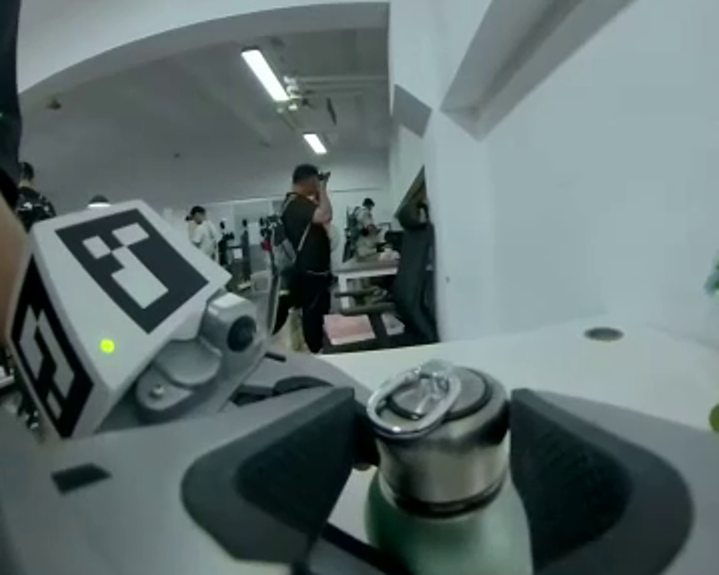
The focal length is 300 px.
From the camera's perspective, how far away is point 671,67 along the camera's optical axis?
207 mm

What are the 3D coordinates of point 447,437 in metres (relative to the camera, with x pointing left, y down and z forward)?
(-0.025, 0.046, 0.086)

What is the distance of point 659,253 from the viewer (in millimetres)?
323

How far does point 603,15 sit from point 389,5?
127.0 centimetres

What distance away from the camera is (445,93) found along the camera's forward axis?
3.109 ft

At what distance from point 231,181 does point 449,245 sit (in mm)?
3658

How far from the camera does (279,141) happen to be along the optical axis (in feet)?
12.665

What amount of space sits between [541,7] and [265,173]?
4001 millimetres

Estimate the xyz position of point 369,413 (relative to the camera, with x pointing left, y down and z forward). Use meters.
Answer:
(-0.002, 0.041, 0.098)

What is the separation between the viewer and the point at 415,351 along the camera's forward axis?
19.71 inches

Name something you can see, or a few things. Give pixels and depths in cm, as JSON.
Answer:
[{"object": "steel lid", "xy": [441, 443], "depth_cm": 8.6}]

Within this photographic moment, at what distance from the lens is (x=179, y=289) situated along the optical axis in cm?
12.1

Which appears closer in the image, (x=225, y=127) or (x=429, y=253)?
(x=429, y=253)

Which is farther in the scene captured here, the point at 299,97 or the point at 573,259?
the point at 299,97

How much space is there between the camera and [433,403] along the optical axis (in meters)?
0.094

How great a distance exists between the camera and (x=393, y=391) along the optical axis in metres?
0.102

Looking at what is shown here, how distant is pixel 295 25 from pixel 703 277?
1962 millimetres

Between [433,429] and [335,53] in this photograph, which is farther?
[335,53]
